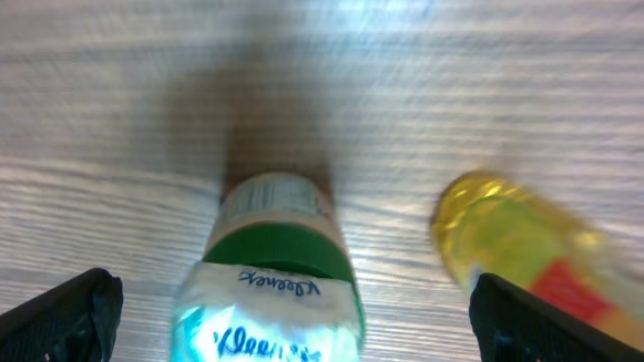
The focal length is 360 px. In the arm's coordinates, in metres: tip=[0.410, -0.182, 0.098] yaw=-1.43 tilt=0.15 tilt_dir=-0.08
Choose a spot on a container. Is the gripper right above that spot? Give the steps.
Container: at (272, 262)
Where the gripper would land: (284, 225)
Error right in the picture: about -0.004 m
Error up in the picture: about -0.005 m
Picture right, in the arm's axes = (cos(yaw), sin(yaw)) = (cos(-1.43), sin(-1.43)) = (0.140, -0.990)
Picture up, in the arm's axes = (-sin(yaw), cos(yaw)) = (0.990, 0.140)
Move = error right * picture right + error up * picture up = -0.004 * (0.140, -0.990) + (-0.005) * (0.990, 0.140) = (-0.006, 0.003) m
New position = tip + move = (0.410, -0.182) + (-0.006, 0.003) = (0.404, -0.179) m
Length of the move = sqrt((-0.006)^2 + 0.003^2) = 0.007 m
Lined up (within 0.02 m)? 0.007 < 0.02, so yes
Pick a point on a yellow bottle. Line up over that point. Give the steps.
Yellow bottle: at (529, 257)
Where the gripper would land: (284, 225)
Error right in the picture: about 0.096 m
Error up in the picture: about -0.015 m
Picture right, in the arm's axes = (cos(yaw), sin(yaw)) = (cos(-1.43), sin(-1.43)) = (0.140, -0.990)
Picture up, in the arm's axes = (-sin(yaw), cos(yaw)) = (0.990, 0.140)
Move = error right * picture right + error up * picture up = 0.096 * (0.140, -0.990) + (-0.015) * (0.990, 0.140) = (-0.001, -0.097) m
New position = tip + move = (0.410, -0.182) + (-0.001, -0.097) = (0.409, -0.279) m
Length of the move = sqrt((-0.001)^2 + (-0.097)^2) = 0.097 m
Lined up to begin with (within 0.02 m)? 0.097 >= 0.02, so no
